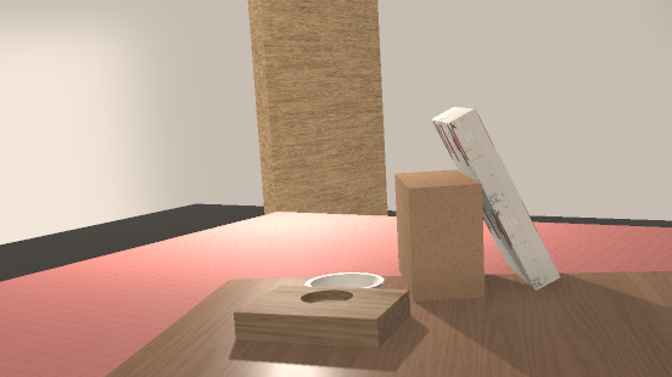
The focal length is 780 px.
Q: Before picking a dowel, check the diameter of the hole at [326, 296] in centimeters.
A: Around 4 cm.
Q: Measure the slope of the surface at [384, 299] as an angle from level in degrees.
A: Around 0 deg.
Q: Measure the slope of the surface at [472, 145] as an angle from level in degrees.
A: Around 90 deg.
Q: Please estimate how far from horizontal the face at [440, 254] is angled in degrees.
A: Around 90 deg.
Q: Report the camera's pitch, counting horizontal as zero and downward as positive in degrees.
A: Around 7 deg.
